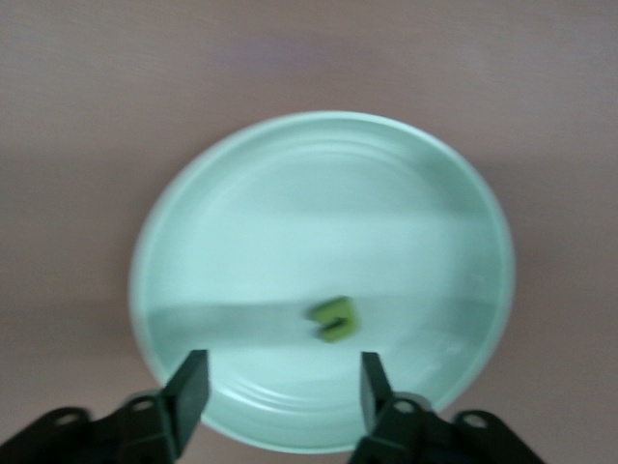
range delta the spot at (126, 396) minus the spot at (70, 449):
13.2 cm
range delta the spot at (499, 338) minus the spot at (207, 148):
5.1 cm
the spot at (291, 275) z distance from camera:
21.2 cm
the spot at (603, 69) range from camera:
19.9 cm
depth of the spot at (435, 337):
22.8 cm
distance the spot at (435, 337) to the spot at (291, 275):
9.7 cm
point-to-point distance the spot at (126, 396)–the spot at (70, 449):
14.8 cm
